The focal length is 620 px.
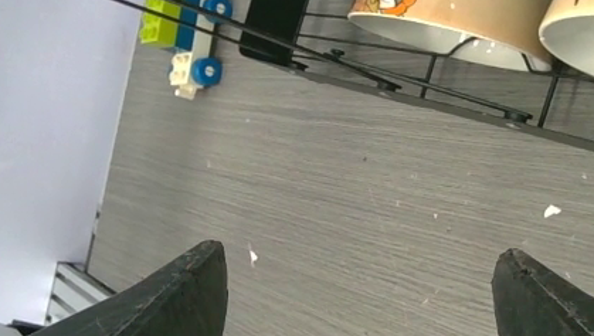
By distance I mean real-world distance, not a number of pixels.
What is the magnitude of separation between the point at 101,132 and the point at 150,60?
171 millimetres

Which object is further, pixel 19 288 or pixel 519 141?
pixel 19 288

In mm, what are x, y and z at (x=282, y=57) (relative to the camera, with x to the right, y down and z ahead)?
(-10, -86, 487)

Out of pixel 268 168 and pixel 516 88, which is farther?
pixel 268 168

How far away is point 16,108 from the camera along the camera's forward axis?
2.627ft

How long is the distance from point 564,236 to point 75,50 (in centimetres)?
69.0

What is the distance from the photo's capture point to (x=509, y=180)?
1.187 feet

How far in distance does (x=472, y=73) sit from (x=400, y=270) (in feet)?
0.47

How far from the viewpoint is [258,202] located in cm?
55.1

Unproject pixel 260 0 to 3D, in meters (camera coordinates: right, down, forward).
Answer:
(-0.027, -0.128, 0.479)

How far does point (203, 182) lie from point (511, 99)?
34.2cm

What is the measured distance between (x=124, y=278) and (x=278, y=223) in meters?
0.28

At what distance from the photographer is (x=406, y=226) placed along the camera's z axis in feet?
1.38

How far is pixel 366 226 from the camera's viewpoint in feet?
1.47

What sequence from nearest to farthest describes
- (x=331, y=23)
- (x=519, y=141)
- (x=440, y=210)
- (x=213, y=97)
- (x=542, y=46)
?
(x=542, y=46) < (x=519, y=141) < (x=440, y=210) < (x=331, y=23) < (x=213, y=97)

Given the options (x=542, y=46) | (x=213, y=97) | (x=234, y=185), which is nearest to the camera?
(x=542, y=46)

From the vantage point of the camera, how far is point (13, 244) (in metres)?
0.82

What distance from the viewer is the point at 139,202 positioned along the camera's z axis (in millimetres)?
717

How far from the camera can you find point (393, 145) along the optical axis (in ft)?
1.44

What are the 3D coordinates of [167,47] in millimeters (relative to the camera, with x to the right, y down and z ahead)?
(-124, -118, 624)

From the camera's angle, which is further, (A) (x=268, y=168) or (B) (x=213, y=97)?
(B) (x=213, y=97)

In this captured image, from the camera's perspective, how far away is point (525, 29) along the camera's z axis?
0.926 ft

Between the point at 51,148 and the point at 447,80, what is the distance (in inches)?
23.35
